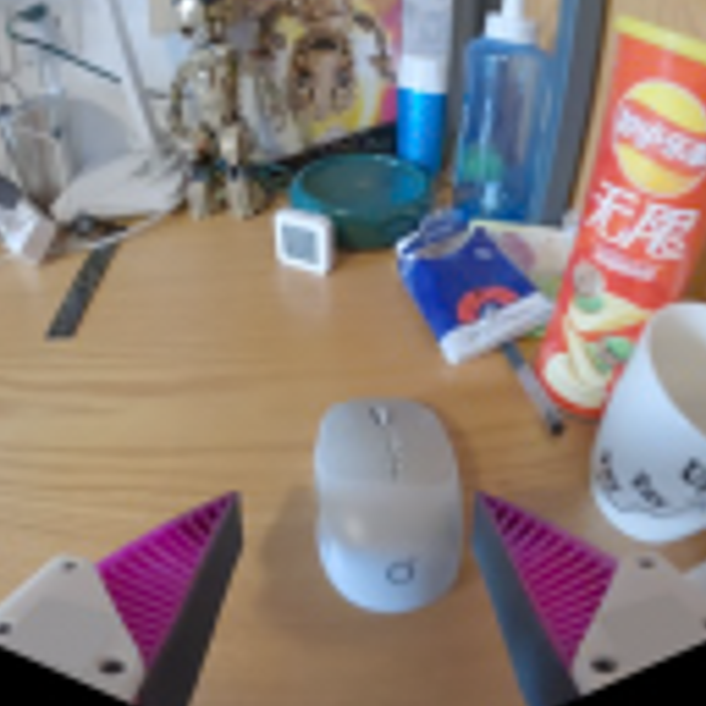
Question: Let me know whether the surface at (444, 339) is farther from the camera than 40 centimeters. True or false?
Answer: False.

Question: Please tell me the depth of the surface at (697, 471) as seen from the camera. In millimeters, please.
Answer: Approx. 148 millimeters.

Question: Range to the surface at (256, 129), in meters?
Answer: Approx. 0.422 meters.

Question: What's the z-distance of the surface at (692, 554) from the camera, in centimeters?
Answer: Approx. 19.0 centimeters.

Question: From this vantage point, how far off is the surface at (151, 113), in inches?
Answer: Approx. 16.0 inches.

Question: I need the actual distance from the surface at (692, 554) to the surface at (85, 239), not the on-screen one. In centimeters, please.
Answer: Approx. 51.8 centimeters.

